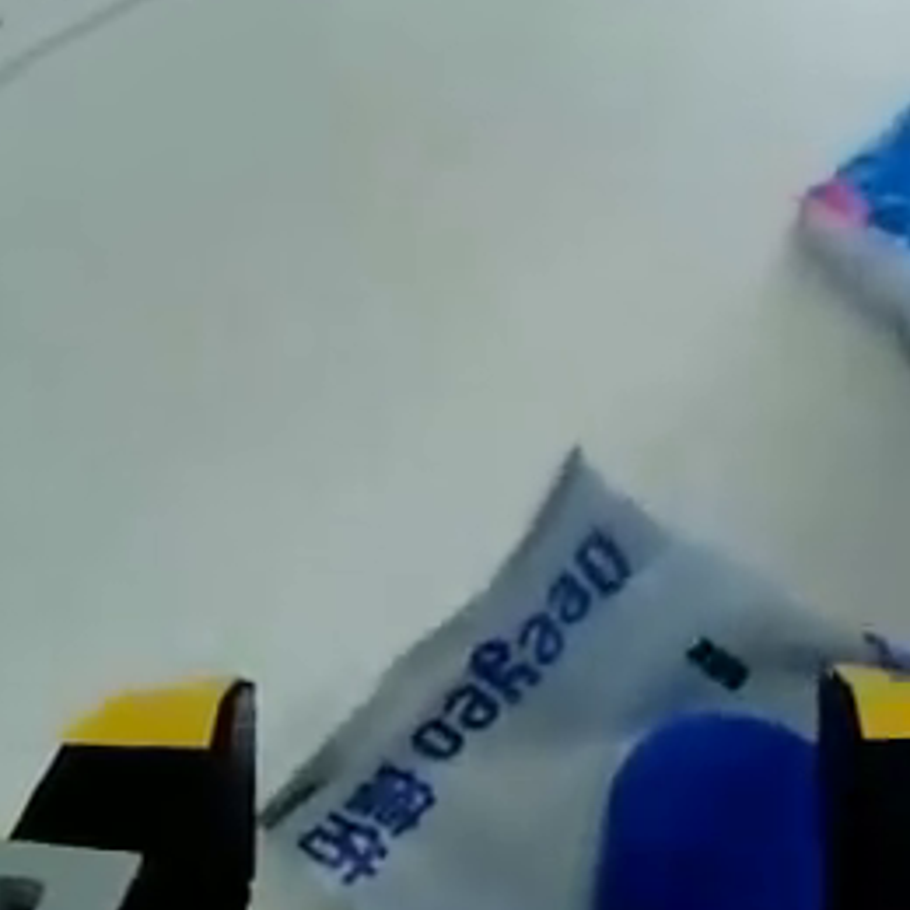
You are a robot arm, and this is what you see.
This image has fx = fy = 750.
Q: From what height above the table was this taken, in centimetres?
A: 16.5
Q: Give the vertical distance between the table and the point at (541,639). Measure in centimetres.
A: 1.9
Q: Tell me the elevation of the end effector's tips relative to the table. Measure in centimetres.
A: 3.2
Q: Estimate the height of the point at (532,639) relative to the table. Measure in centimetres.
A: 2.1
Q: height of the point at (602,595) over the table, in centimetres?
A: 1.5
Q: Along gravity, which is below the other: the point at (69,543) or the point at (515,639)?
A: point at (69,543)
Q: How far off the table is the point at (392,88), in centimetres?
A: 0.0
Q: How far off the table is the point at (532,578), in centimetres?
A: 2.6
